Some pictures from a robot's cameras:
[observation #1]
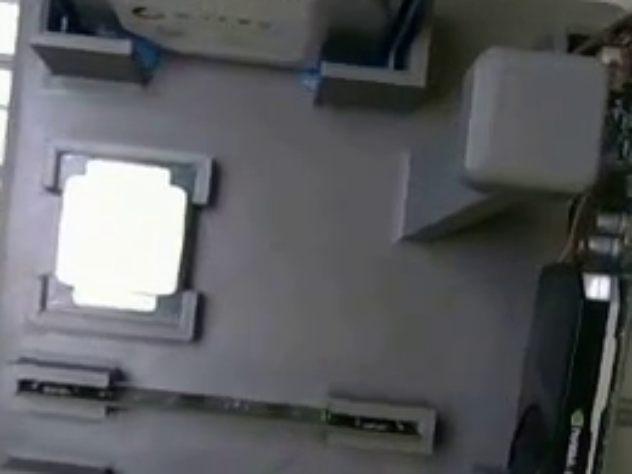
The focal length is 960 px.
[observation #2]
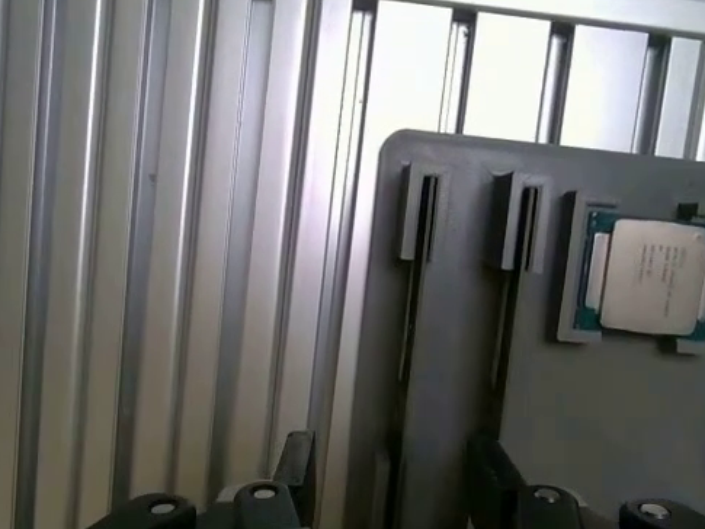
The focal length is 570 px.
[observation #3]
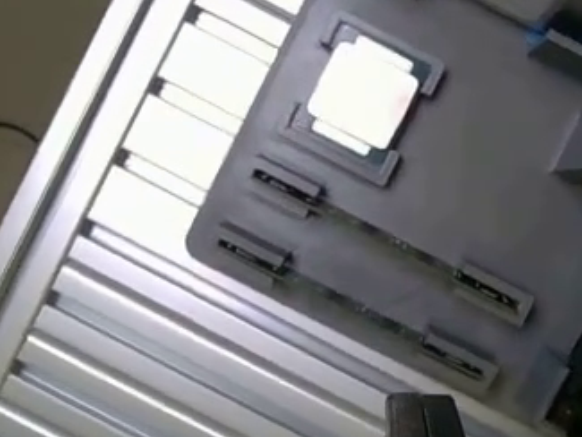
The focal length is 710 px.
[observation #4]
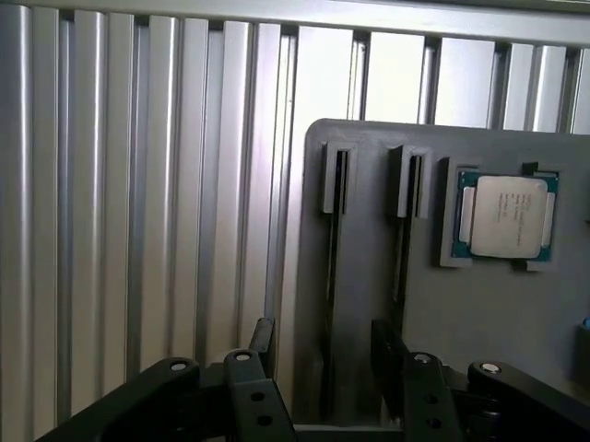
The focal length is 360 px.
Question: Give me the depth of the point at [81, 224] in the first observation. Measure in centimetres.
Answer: 32.4

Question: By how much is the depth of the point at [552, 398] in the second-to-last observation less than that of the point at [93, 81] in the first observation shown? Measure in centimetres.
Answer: 4.7

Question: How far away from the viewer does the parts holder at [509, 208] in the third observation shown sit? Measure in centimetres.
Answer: 33.0

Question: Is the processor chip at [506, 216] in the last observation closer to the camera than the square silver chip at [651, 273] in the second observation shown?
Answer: yes

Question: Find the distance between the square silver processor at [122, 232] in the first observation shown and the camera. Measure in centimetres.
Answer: 32.5

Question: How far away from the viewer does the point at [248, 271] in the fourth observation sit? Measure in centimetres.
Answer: 20.6

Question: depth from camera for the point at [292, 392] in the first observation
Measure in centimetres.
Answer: 33.7

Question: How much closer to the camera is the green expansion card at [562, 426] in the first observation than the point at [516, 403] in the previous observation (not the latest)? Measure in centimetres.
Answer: 6.2

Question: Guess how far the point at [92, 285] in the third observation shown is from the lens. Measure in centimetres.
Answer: 36.5

